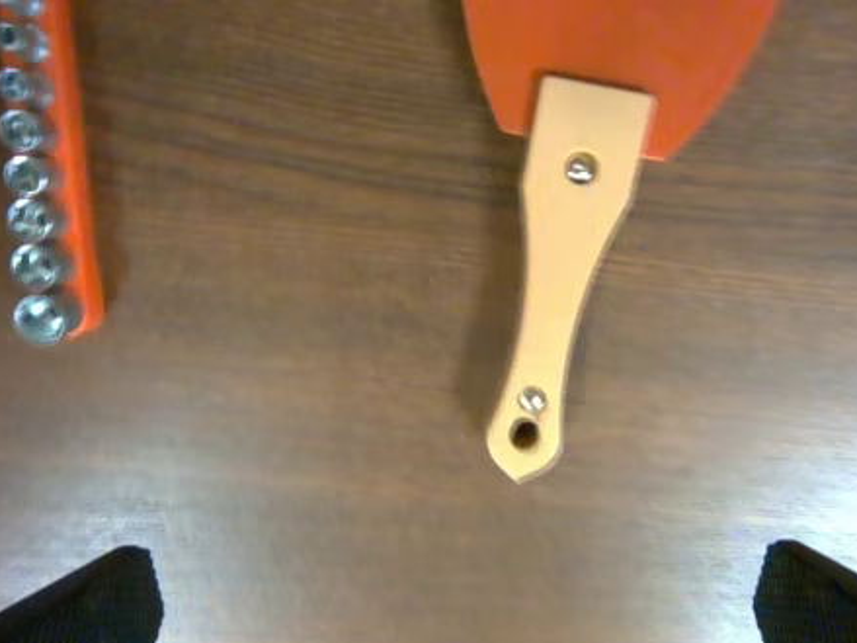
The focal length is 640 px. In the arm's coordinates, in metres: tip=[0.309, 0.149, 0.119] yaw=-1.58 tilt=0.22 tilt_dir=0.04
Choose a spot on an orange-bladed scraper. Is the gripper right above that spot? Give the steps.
Orange-bladed scraper: at (610, 71)
Spot straight below the gripper: (464, 360)
Error right in the image ≈ 0.041 m
Error up in the image ≈ 0.092 m
Image right, in the arm's axes = (cos(yaw), sin(yaw)) = (cos(-1.58), sin(-1.58)) = (-0.009, -1.000)
Image up, in the arm's axes = (-sin(yaw), cos(yaw)) = (1.000, -0.009)
Move = error right × image right + error up × image up = 0.041 × (-0.009, -1.000) + 0.092 × (1.000, -0.009) = (0.092, -0.042) m
Goal = tip + move = (0.309, 0.149) + (0.092, -0.042) = (0.401, 0.107) m
Distance to move = √(0.092² + (-0.042)²) = 0.101 m
Lined up (within 0.02 m)? 0.101 ≥ 0.02, so no
